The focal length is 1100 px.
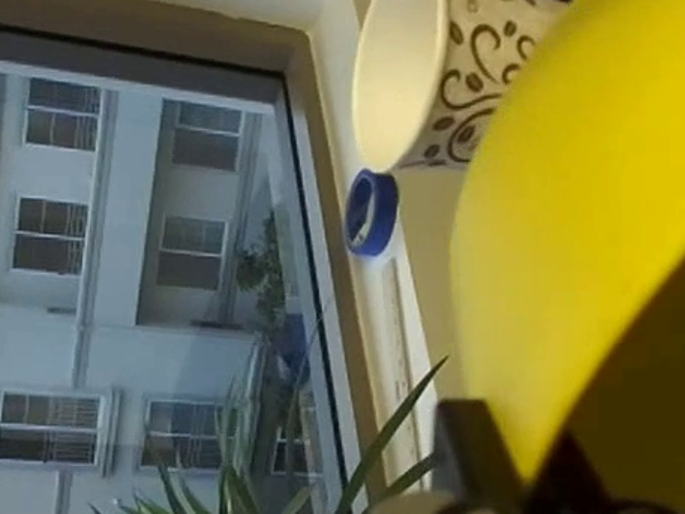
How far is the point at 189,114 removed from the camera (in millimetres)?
1515

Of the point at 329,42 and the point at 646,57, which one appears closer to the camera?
the point at 646,57

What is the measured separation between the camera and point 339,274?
129.4 cm

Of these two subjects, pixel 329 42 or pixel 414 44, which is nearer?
pixel 414 44

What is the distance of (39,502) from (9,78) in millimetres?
560

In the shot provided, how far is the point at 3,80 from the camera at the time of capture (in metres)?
1.420

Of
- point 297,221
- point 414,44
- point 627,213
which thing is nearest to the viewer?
point 627,213

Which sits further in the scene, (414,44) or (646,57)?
(414,44)

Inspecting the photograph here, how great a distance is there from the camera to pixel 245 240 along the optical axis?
1.470 meters

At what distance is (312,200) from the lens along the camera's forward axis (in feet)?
4.501

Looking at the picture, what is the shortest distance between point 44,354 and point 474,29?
983mm

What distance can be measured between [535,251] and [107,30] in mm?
1356

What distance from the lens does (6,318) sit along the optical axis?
1.290 metres

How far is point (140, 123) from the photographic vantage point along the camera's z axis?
4.854ft

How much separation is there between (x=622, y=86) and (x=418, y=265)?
1.016 metres

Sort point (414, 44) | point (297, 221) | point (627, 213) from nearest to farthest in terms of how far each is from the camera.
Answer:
point (627, 213) → point (414, 44) → point (297, 221)

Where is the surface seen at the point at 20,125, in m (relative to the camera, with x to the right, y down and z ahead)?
(-0.411, -0.167, 1.405)

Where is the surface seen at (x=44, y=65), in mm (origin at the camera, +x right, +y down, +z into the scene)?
(-386, -246, 1431)

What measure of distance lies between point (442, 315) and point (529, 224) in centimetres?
98.1

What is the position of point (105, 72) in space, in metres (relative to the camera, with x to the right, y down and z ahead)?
(-0.313, -0.241, 1.465)

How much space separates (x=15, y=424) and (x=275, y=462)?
31.0 cm

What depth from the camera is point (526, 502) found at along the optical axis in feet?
0.453

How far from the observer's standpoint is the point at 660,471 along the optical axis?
24.4 centimetres
